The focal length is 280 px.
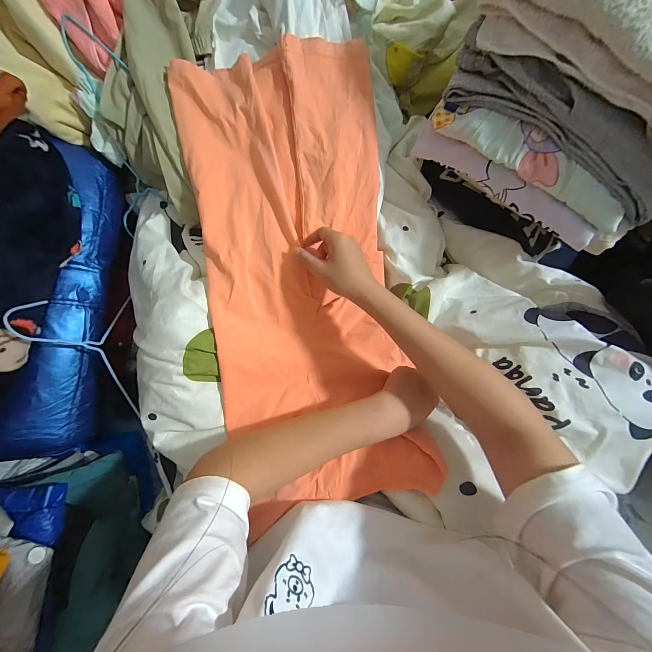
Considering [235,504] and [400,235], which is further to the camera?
[400,235]

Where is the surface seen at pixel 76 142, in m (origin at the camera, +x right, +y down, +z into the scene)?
(-0.396, -0.291, 0.444)

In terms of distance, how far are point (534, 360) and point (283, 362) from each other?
33.8 cm

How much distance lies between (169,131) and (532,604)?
2.048ft

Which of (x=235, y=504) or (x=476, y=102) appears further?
(x=476, y=102)

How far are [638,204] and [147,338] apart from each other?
1.991 feet

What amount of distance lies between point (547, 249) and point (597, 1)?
0.926 ft

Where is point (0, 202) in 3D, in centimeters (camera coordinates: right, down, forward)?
(-39.1, -14.8, 33.6)

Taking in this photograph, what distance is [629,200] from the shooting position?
32.9cm

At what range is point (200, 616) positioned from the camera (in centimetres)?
19.0

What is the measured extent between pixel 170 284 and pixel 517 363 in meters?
0.477

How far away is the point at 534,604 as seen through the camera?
19.0cm

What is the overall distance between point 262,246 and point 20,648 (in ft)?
1.621

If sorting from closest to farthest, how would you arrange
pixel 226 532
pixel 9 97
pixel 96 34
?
pixel 226 532
pixel 9 97
pixel 96 34

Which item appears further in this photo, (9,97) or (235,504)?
(9,97)

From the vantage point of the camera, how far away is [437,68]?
1.724 feet

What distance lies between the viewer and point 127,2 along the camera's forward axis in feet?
1.251

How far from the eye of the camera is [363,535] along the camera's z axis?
0.303 metres

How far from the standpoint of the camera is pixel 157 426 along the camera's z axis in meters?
0.359

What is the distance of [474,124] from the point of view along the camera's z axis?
13.64 inches

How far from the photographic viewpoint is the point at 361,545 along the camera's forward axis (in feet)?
0.965

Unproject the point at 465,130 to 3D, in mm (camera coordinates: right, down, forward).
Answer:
(176, -246, 354)

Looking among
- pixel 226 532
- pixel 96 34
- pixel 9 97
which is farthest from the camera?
pixel 96 34
